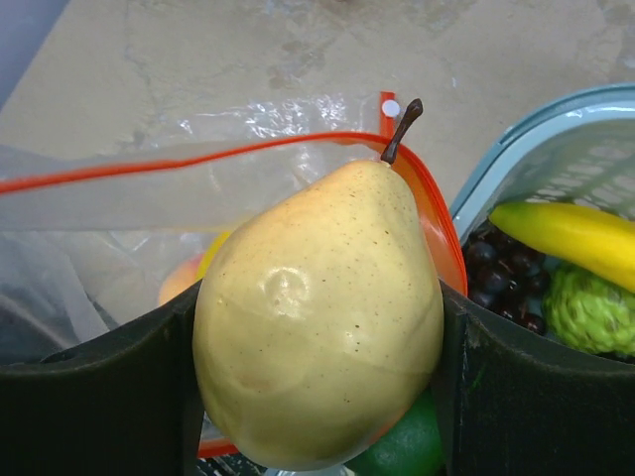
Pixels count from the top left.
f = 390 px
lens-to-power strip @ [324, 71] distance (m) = not visible
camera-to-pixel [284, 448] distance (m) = 0.091
